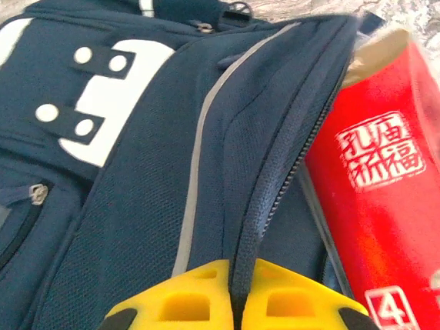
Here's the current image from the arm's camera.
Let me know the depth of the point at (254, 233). Maybe 7.3 cm.
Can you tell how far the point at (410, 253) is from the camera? Close to 11.5 cm.
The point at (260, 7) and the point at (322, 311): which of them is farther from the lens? The point at (260, 7), it's more distant.
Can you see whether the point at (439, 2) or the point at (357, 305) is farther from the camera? My answer is the point at (439, 2).
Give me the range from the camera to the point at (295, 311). That's 7.0 cm.
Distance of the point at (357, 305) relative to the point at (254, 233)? It's about 2.6 cm.
